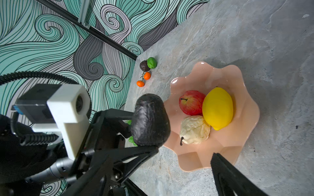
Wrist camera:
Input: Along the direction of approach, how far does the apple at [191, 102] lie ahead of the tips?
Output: Roughly 176 millimetres ahead of the tips.
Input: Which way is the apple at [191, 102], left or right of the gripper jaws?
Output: Right, judging by the image.
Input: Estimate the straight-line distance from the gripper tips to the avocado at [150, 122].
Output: Distance is 47 millimetres.
